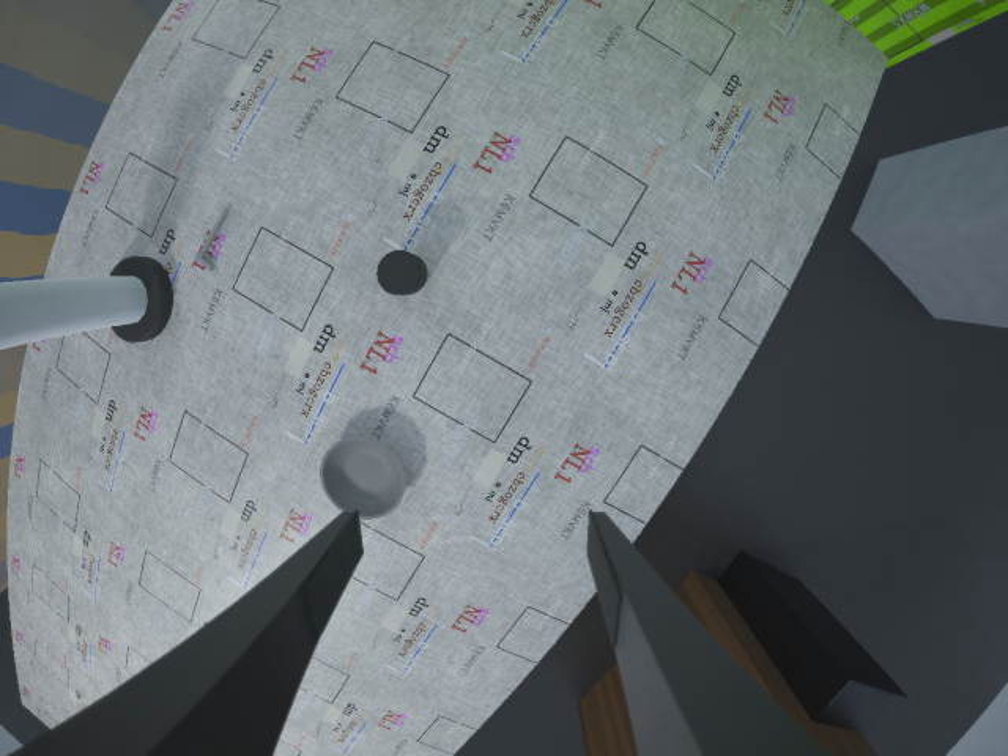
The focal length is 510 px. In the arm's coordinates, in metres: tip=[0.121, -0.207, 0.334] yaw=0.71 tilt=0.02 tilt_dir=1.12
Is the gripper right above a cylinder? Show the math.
Cylinder: at (402, 273)
Going straight down, the gripper lands at: (491, 365)
Offset right in the picture ≈ -0.070 m
Offset up in the picture ≈ 0.083 m
Picture right, in the arm's axes = (cos(yaw), sin(yaw)) = (cos(0.71), sin(0.71)) = (0.758, 0.652)
Picture up, in the arm's axes = (-sin(yaw), cos(yaw)) = (-0.652, 0.758)
Move = offset right · picture right + offset up · picture up = -0.070 · (0.758, 0.652) + 0.083 · (-0.652, 0.758) = (-0.107, 0.017) m
Goal = tip + move = (0.121, -0.207) + (-0.107, 0.017) = (0.014, -0.190) m
Length of the move = √((-0.107)² + 0.017²) = 0.108 m
Lined up (within 0.02 m)? 0.108 ≥ 0.02, so no
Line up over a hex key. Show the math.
Hex key: at (210, 240)
Going straight down, the gripper lands at: (491, 365)
Offset right in the picture ≈ -0.271 m
Offset up in the picture ≈ 0.129 m
Picture right, in the arm's axes = (cos(yaw), sin(yaw)) = (cos(0.71), sin(0.71)) = (0.758, 0.652)
Picture up, in the arm's axes = (-sin(yaw), cos(yaw)) = (-0.652, 0.758)
Move = offset right · picture right + offset up · picture up = -0.271 · (0.758, 0.652) + 0.129 · (-0.652, 0.758) = (-0.290, -0.079) m
Goal = tip + move = (0.121, -0.207) + (-0.290, -0.079) = (-0.169, -0.286) m
Length of the move = √((-0.290)² + (-0.079)²) = 0.301 m
Lined up already (within 0.02 m)? 0.301 ≥ 0.02, so no
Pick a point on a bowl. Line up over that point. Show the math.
Bowl: at (363, 478)
Going straight down, the gripper lands at: (491, 365)
Offset right in the picture ≈ -0.125 m
Offset up in the picture ≈ -0.107 m
Picture right, in the arm's axes = (cos(yaw), sin(yaw)) = (cos(0.71), sin(0.71)) = (0.758, 0.652)
Picture up, in the arm's axes = (-sin(yaw), cos(yaw)) = (-0.652, 0.758)
Move = offset right · picture right + offset up · picture up = -0.125 · (0.758, 0.652) + (-0.107) · (-0.652, 0.758) = (-0.025, -0.163) m
Goal = tip + move = (0.121, -0.207) + (-0.025, -0.163) = (0.096, -0.370) m
Length of the move = √((-0.025)² + (-0.163)²) = 0.165 m
Lined up already (within 0.02 m)? 0.165 ≥ 0.02, so no
